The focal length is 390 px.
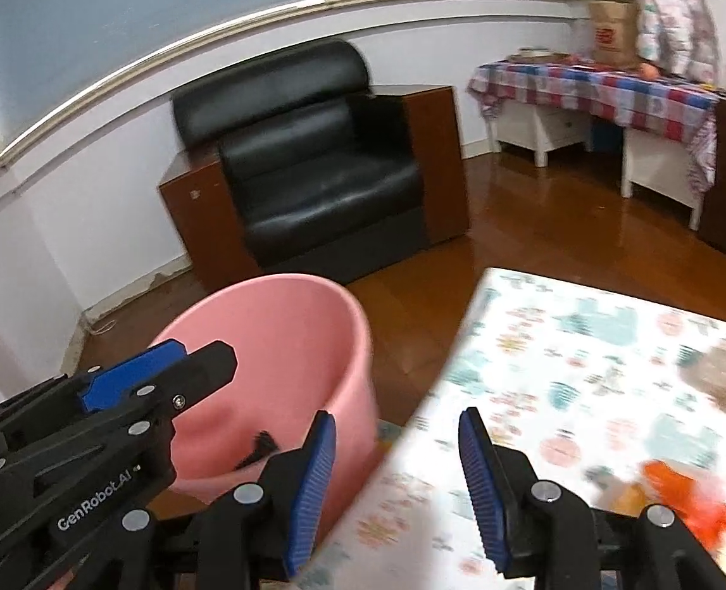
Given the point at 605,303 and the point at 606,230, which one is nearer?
the point at 605,303

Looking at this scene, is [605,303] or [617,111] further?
[617,111]

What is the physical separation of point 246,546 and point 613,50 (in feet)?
6.578

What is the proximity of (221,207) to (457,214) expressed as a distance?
30.43 inches

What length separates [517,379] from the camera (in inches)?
10.02

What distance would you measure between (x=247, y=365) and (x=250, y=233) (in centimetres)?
71.2

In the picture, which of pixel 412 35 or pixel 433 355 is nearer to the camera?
pixel 433 355

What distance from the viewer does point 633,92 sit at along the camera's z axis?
1040mm

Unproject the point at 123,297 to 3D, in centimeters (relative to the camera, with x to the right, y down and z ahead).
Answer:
(-120.6, -1.0, 169.5)

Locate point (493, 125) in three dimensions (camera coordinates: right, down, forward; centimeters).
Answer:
(70.9, -96.6, 196.1)

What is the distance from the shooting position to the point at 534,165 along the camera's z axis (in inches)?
70.87

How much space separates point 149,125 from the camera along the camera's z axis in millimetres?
1391

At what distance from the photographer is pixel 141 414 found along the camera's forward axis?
0.103 meters

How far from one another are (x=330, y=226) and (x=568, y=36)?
2092mm

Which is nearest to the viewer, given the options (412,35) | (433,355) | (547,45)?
(433,355)

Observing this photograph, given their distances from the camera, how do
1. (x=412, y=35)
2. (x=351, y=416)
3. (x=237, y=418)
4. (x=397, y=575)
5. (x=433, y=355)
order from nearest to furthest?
(x=397, y=575)
(x=351, y=416)
(x=237, y=418)
(x=433, y=355)
(x=412, y=35)

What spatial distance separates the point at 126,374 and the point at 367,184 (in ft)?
3.424

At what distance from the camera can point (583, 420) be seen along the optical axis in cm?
21.4

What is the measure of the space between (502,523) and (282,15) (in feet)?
5.903

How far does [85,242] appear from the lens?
58.99 inches

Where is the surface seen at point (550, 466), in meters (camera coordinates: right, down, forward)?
(0.111, 0.103, 0.198)

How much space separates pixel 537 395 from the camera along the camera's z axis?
0.240m

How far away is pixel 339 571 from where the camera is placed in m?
0.174
